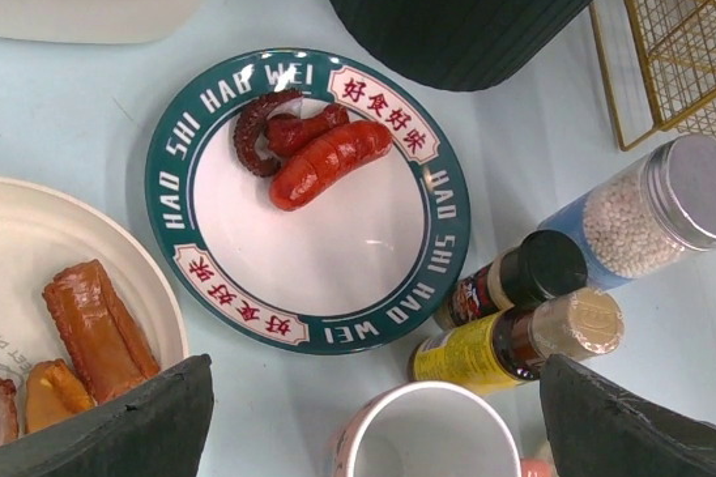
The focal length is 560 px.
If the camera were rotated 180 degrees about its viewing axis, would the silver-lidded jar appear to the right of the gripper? No.
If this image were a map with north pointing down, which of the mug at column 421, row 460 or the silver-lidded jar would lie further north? The mug.
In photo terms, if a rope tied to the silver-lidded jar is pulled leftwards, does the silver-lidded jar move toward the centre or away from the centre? Toward the centre.
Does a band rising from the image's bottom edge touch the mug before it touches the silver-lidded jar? Yes.
